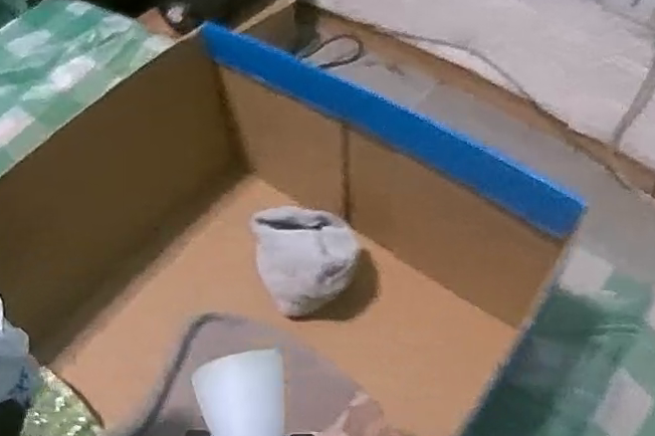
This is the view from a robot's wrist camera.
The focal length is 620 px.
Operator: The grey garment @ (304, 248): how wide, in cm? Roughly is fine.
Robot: 5 centimetres or so.
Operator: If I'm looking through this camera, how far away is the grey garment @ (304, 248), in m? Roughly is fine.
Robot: It's roughly 0.31 metres from the lens.
